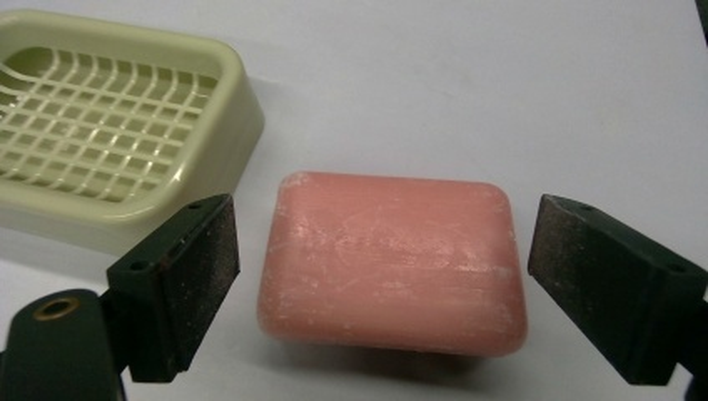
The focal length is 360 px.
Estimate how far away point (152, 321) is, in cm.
6.3
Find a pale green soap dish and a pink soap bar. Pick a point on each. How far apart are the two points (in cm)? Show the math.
Pale green soap dish: pixel (131, 116), depth ≈ 14.8 cm
Pink soap bar: pixel (391, 273), depth ≈ 10.2 cm
Gap in the image plane ≈ 11.6 cm
Depth gap = 14.8 − 10.2 = 4.6 cm
Distance = √(gap in the image plane² + depth gap²) = √(11.6² + 4.6²) = 12.5 cm
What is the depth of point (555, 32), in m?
0.195
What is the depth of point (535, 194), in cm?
14.9
